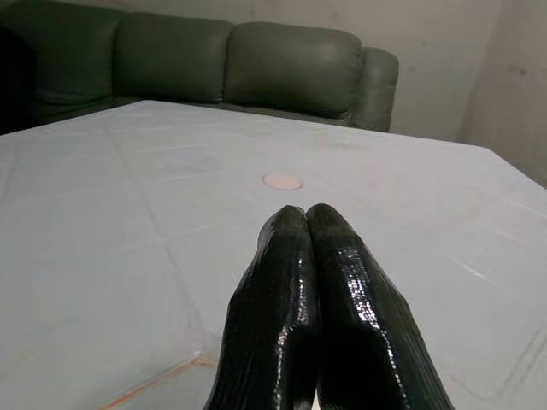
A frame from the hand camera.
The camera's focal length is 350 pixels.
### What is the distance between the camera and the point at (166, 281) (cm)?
22.6

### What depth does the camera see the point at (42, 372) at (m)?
0.159

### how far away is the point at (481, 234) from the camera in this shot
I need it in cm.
34.3

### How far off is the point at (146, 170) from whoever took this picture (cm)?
39.8

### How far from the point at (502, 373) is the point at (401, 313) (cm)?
17.9

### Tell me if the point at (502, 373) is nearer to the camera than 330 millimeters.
yes

